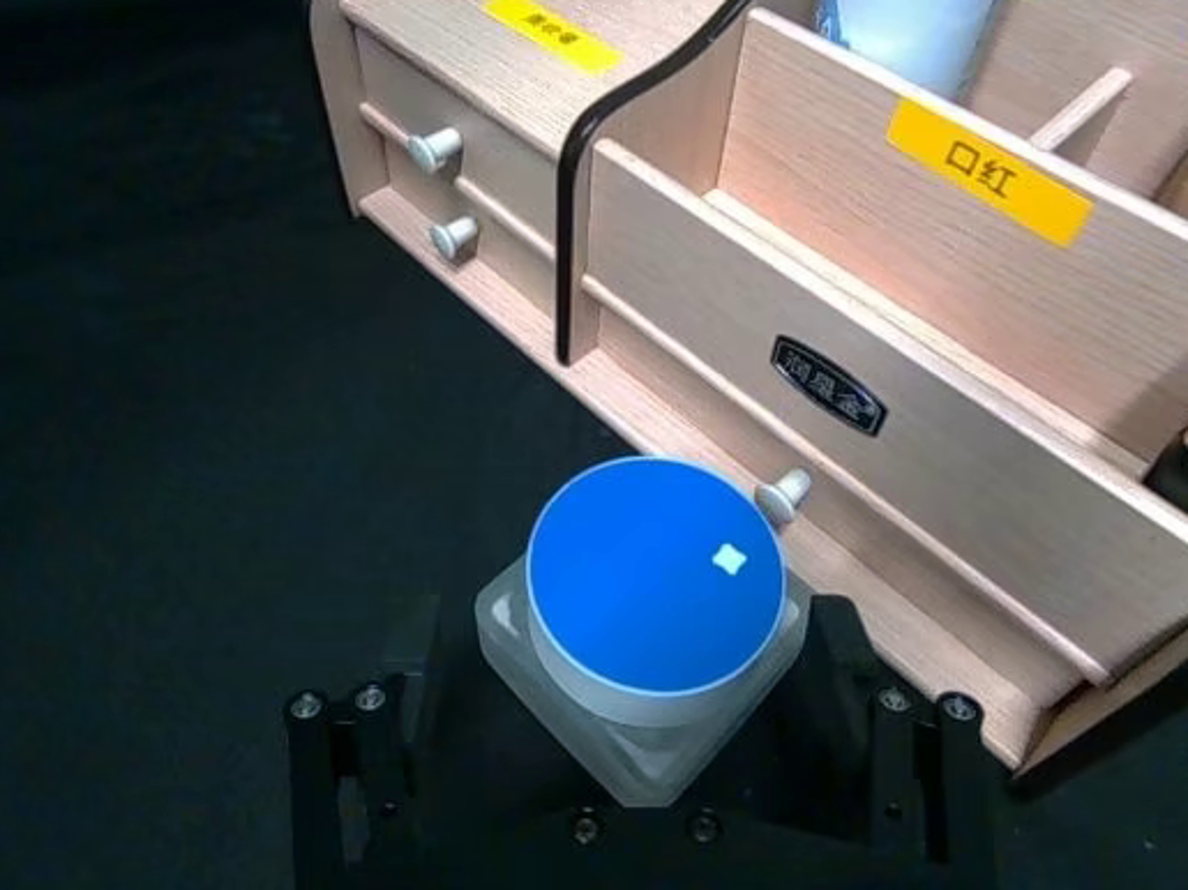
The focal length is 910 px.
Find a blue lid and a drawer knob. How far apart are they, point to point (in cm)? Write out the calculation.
Blue lid: at (658, 579), depth ≈ 18.5 cm
Drawer knob: at (432, 151), depth ≈ 26.4 cm
Difference in the image plane ≈ 11.9 cm
Depth difference = 26.4 − 18.5 = 7.9 cm
Total distance = √(difference in the image plane² + depth difference²) = √(11.9² + 7.9²) = 14.3 cm
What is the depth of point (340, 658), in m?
0.227
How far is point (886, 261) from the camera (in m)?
0.246
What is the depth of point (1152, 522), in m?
0.157
